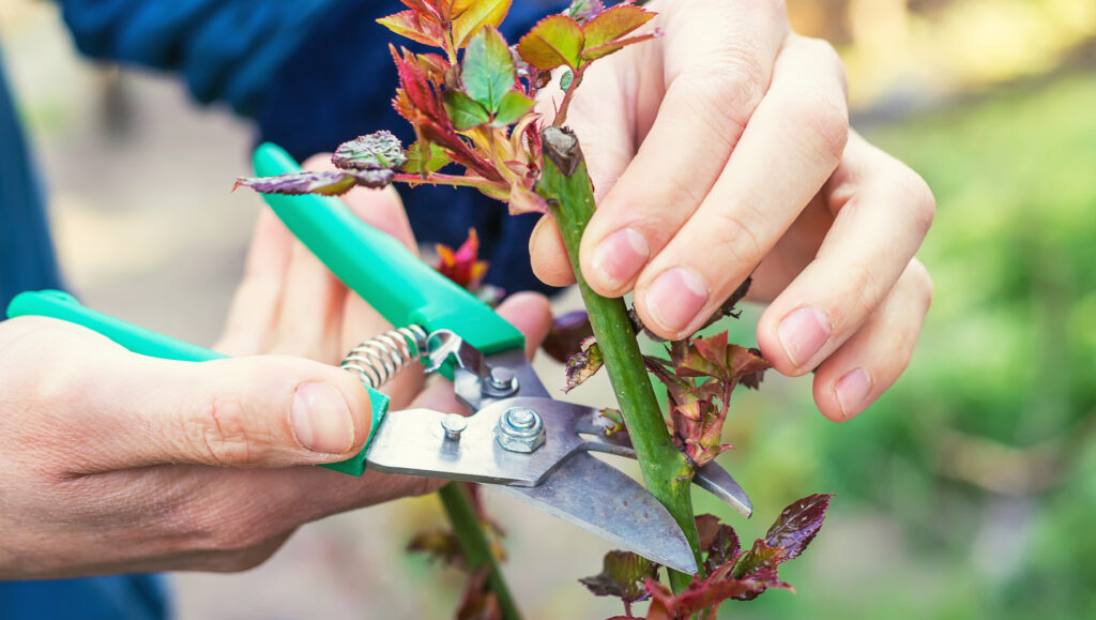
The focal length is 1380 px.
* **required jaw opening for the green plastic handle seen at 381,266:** 17 mm.
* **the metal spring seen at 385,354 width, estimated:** 10 mm.
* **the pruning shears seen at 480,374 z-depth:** 335 mm.
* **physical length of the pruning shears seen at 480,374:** 171 mm.
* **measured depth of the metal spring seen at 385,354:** 326 mm.
